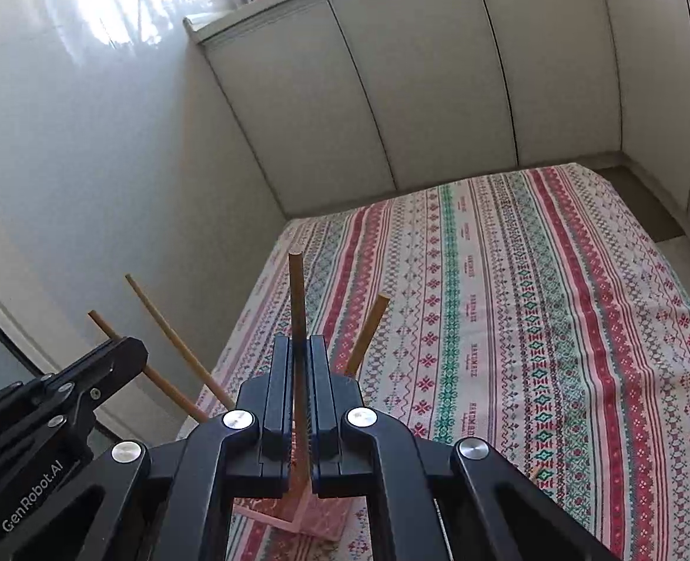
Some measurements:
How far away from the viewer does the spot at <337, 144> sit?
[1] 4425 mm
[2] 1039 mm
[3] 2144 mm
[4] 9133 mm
[2] 1039 mm

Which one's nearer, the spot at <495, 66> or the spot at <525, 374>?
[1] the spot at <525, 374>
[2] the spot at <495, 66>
[1] the spot at <525, 374>

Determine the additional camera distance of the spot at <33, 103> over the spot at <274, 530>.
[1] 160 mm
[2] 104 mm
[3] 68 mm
[2] 104 mm

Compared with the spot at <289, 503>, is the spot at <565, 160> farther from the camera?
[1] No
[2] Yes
[2] Yes

